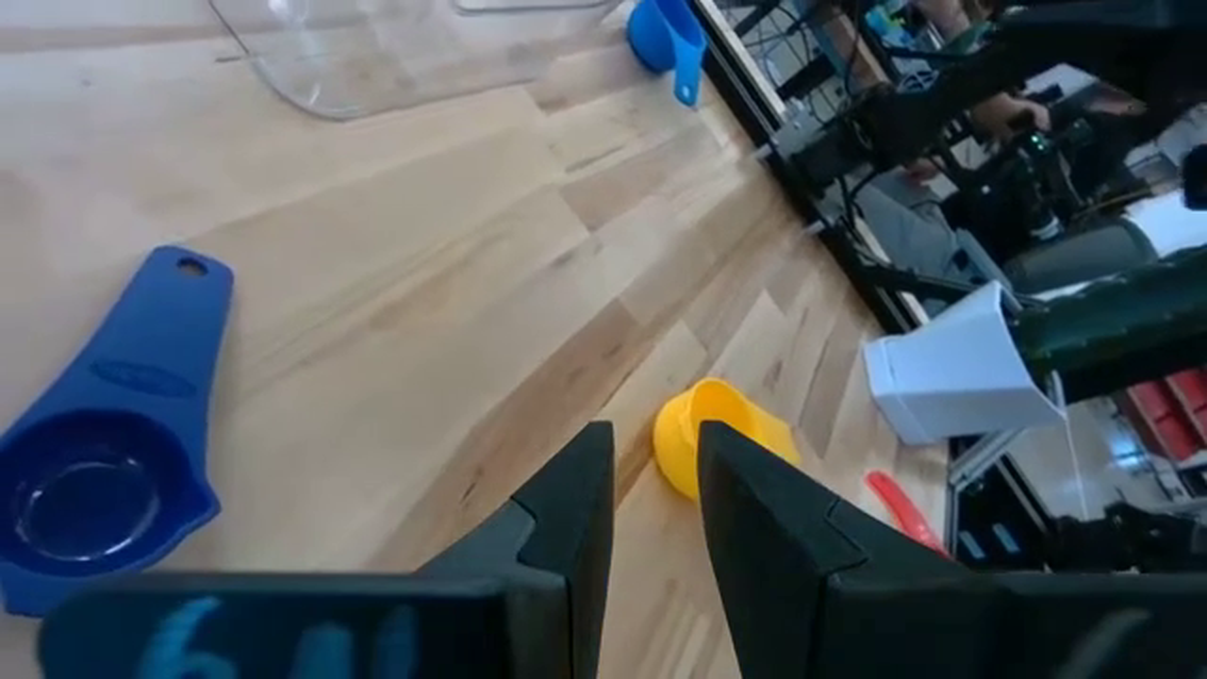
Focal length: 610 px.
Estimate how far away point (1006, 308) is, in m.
0.600
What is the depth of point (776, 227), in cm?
65.3
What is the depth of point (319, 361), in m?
0.262
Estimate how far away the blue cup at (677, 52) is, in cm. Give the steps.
Physical span ≈ 6.5 cm
Endpoints: (634, 52), (702, 52)
Span in pixels = 702 − 634 = 68 px
Depth = focal length × physical span / span in pixels = 610 × 6.5 / 68 = 58.3 cm
